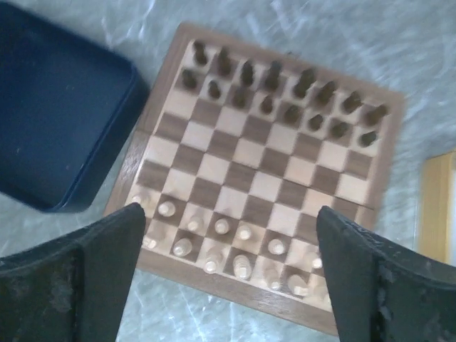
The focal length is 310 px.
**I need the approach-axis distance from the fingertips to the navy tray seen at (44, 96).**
9.0 inches

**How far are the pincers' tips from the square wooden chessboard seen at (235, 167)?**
7.8 inches

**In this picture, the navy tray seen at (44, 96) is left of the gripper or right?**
left

